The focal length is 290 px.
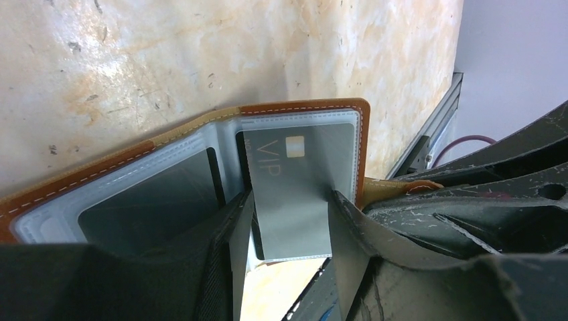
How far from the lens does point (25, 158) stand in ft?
0.271

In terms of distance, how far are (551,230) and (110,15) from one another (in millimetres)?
201

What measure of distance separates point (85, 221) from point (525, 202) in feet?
0.558

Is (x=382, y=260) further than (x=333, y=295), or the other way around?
(x=333, y=295)

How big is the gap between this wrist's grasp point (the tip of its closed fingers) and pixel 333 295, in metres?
0.197

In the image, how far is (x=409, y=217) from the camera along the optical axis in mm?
146

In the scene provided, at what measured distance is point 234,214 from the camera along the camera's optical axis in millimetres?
110

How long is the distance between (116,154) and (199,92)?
4.1 centimetres

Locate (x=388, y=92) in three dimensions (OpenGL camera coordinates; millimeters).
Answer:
(98, 67, -286)

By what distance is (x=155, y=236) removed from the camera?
4.38 inches

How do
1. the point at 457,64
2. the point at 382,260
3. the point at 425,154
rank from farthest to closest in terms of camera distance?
the point at 457,64 > the point at 425,154 > the point at 382,260

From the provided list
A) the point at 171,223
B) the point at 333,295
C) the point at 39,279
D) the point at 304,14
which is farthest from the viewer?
the point at 333,295

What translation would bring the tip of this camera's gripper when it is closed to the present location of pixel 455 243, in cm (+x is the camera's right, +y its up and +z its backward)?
(9.1, -2.6, -0.7)

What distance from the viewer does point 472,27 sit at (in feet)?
1.595

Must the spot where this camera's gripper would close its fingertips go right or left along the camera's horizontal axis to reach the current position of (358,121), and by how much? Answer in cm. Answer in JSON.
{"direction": "right", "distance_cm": 3.1}

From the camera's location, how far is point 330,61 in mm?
193

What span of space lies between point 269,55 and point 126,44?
0.231 ft

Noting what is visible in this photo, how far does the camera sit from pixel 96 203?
0.092m

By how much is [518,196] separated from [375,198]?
0.061 m

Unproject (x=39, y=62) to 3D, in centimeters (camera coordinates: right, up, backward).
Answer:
(-7.0, 2.7, -8.0)

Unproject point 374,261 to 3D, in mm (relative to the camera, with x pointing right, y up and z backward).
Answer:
(20, -24, -68)

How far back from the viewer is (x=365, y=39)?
0.222 metres

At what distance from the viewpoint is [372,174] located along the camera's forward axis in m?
0.308

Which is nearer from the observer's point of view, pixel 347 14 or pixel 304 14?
pixel 304 14

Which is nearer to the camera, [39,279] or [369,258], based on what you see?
[39,279]

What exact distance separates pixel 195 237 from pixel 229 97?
71 mm

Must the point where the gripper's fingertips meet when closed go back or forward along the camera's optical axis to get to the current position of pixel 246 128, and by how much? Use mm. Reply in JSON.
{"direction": "back", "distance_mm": 22}
